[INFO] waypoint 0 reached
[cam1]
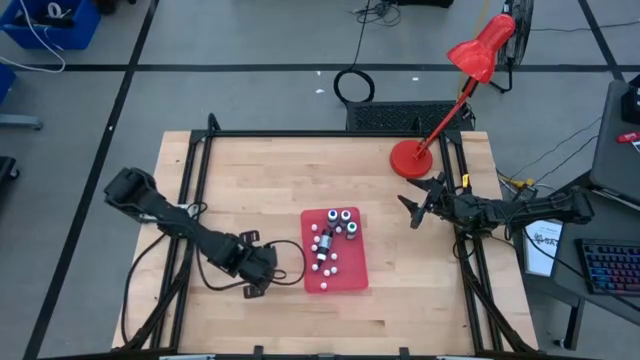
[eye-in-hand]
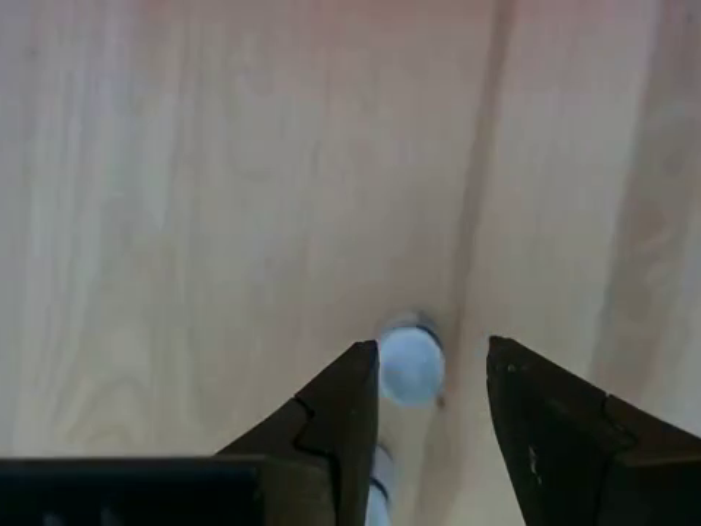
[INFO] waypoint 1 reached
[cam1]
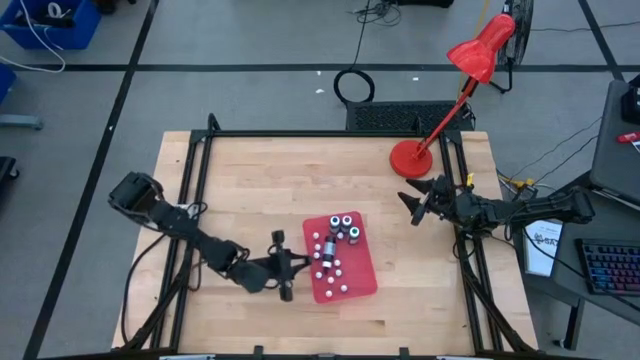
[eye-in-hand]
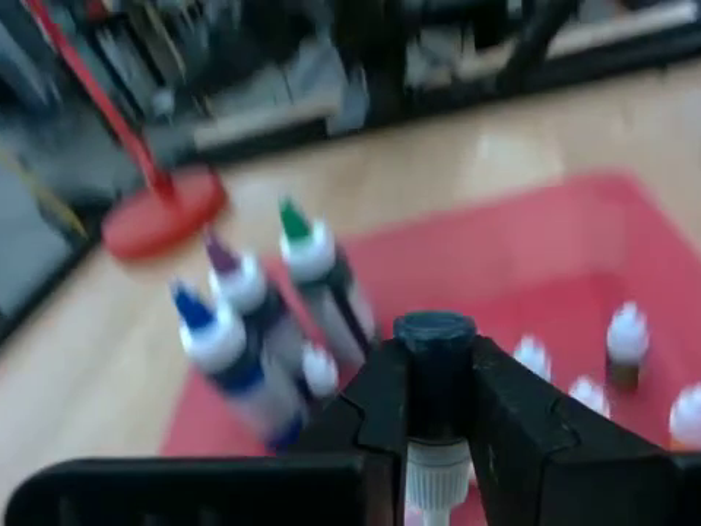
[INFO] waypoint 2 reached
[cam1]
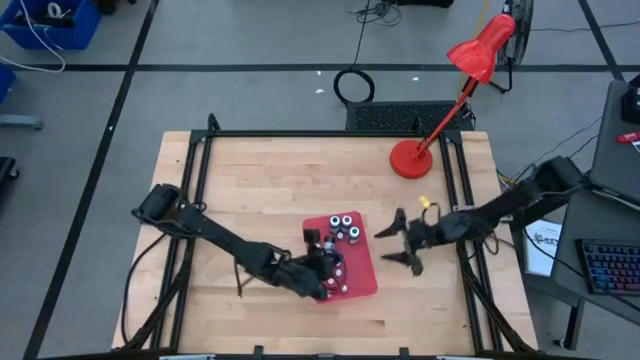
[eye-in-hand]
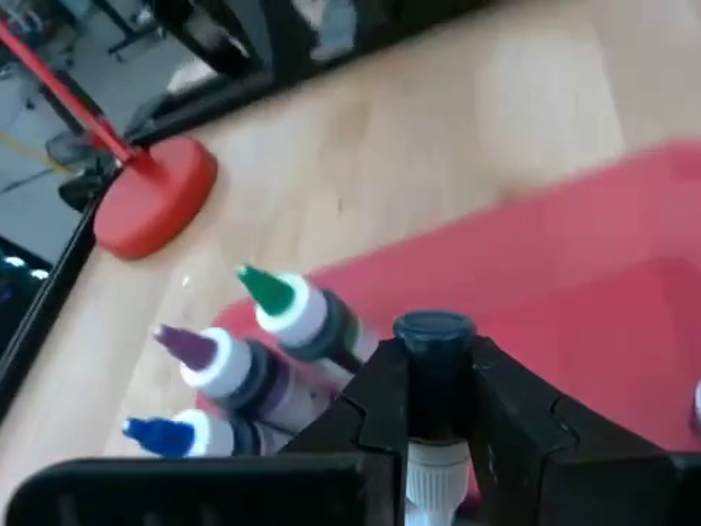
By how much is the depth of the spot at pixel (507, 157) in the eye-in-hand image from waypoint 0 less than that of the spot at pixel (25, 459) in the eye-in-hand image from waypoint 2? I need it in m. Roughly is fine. 0.26 m
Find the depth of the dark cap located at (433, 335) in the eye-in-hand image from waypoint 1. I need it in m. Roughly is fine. 0.09 m
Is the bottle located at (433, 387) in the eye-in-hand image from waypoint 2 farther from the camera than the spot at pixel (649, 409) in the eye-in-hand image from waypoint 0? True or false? False
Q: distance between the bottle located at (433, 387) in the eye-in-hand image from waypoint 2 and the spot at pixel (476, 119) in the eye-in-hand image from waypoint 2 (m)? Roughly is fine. 0.29 m
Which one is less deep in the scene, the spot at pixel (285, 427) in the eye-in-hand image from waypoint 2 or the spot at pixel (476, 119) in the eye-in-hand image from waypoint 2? The spot at pixel (285, 427) in the eye-in-hand image from waypoint 2
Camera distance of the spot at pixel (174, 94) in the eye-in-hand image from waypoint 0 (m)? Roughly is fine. 0.16 m
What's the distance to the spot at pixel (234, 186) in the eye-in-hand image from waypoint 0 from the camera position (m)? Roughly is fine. 0.16 m
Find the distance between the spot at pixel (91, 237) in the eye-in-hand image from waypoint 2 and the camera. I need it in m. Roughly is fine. 0.54 m
